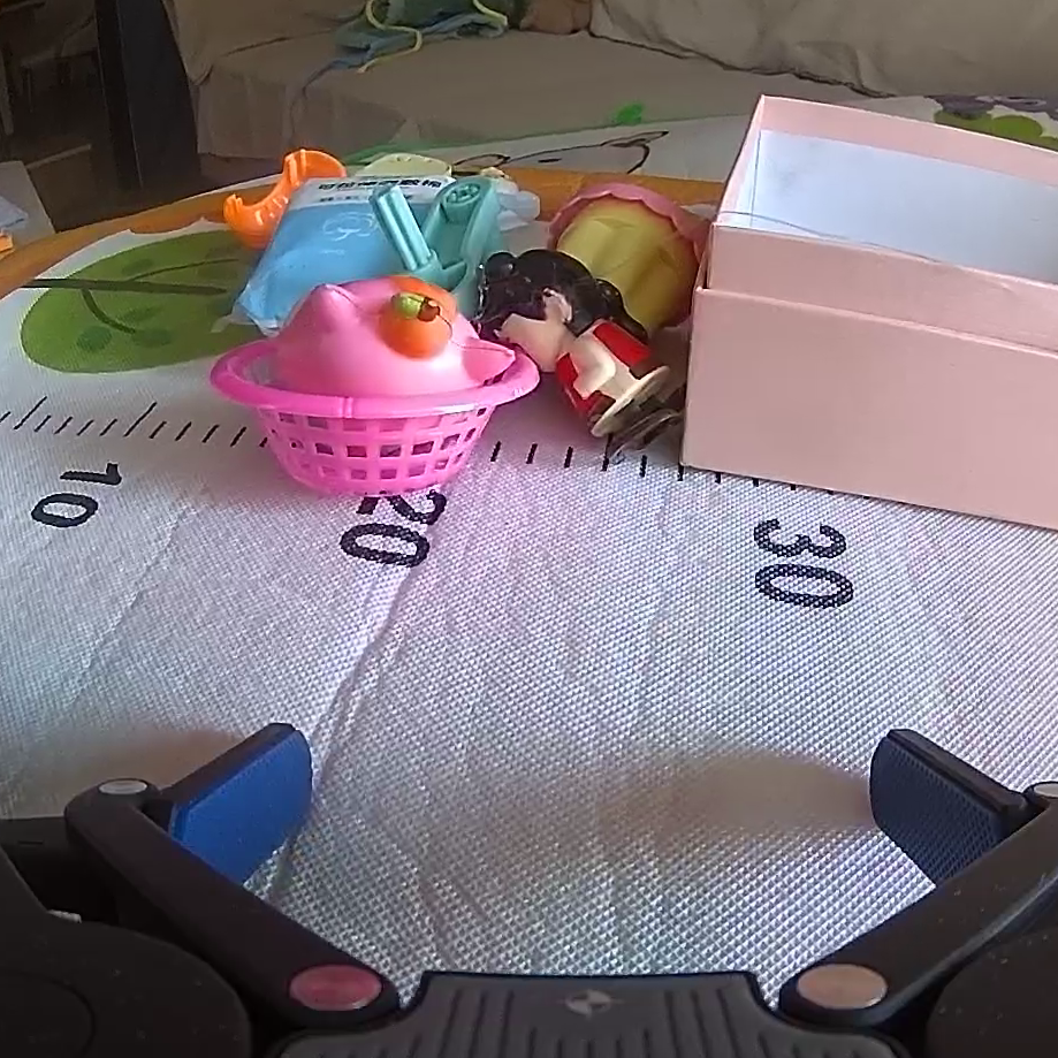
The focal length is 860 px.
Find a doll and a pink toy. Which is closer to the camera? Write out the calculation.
Doll: pixel (548, 306), depth ≈ 21.4 cm
Pink toy: pixel (375, 395), depth ≈ 17.4 cm
Depths: 17.4 < 21.4
Closer: pink toy
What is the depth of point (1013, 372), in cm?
18.2
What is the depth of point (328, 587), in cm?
18.8
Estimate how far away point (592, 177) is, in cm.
45.1
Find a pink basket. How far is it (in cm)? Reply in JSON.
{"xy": [356, 447], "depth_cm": 18.4}
